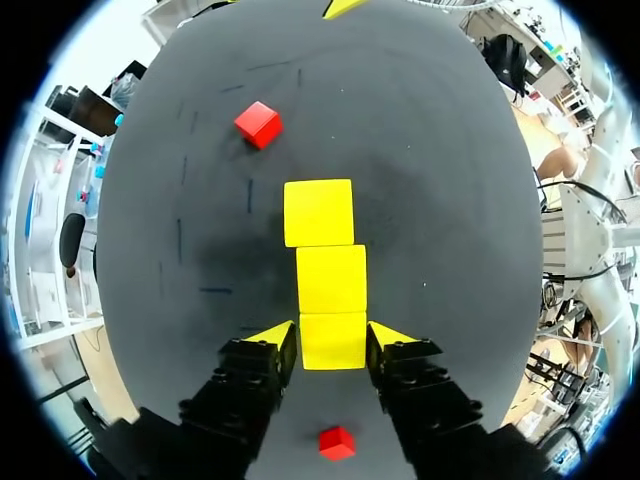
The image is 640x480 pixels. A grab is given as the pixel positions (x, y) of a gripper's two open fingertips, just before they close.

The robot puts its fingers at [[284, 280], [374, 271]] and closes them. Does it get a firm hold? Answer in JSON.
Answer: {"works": true}

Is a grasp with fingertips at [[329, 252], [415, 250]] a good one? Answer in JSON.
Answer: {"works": false, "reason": "finger_hits_object"}

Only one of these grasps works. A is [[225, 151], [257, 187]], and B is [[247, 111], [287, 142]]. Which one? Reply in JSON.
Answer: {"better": "B", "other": "misses"}

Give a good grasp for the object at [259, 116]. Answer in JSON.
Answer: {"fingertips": [[235, 128], [265, 154]]}

